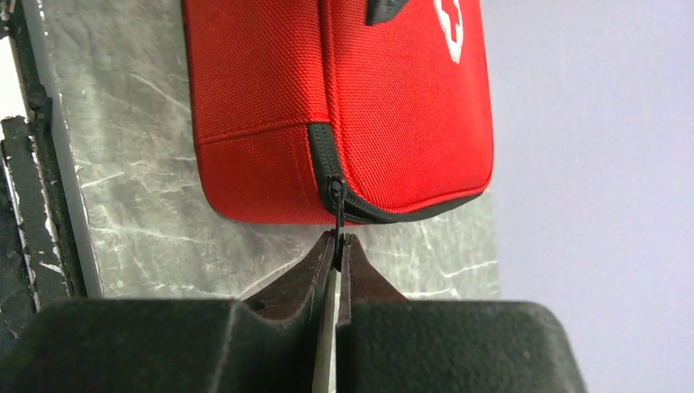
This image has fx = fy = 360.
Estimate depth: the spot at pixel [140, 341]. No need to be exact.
3 centimeters.
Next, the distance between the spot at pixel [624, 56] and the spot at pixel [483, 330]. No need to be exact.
75 centimeters.
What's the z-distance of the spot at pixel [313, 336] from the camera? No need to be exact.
6 centimeters.
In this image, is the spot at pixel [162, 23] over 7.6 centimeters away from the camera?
Yes.
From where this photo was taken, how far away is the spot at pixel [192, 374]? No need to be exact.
3 centimeters.
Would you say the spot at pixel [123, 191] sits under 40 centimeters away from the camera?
Yes.
